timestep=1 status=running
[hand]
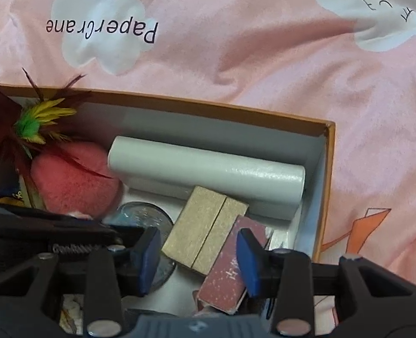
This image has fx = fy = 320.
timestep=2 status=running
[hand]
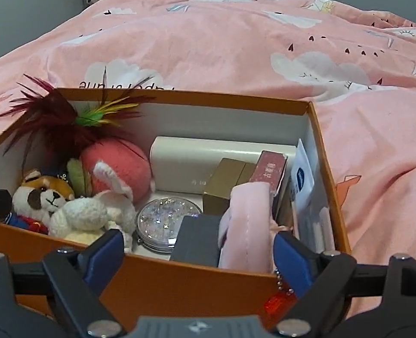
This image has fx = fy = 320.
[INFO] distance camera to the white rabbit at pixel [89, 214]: 235 millimetres
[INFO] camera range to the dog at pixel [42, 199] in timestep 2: 277 millimetres
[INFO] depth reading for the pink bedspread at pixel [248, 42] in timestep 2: 528 millimetres
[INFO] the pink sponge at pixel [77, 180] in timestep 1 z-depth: 248 millimetres
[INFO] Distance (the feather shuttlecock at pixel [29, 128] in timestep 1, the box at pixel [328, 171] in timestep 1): 226 millimetres
